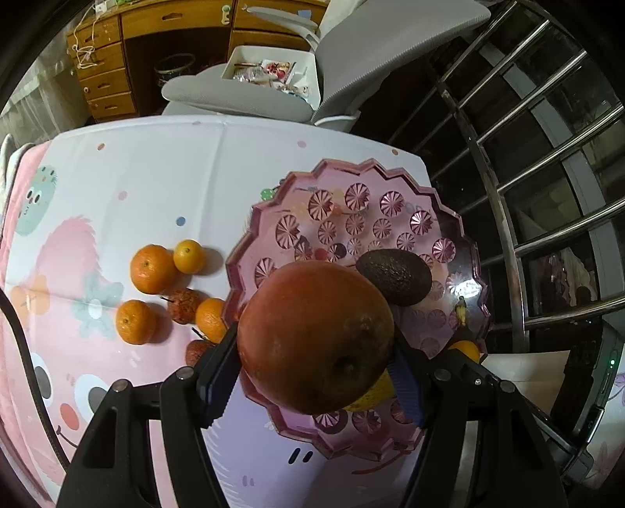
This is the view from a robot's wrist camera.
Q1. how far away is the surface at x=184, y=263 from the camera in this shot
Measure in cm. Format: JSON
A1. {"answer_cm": 18.6}

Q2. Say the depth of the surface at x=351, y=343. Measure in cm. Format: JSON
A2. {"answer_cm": 7.6}

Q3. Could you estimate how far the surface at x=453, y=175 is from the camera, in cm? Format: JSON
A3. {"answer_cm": 43.0}

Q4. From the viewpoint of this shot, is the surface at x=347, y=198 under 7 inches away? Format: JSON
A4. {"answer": false}

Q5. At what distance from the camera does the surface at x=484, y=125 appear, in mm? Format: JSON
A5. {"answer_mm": 332}

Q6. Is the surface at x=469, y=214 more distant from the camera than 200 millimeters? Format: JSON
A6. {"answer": true}

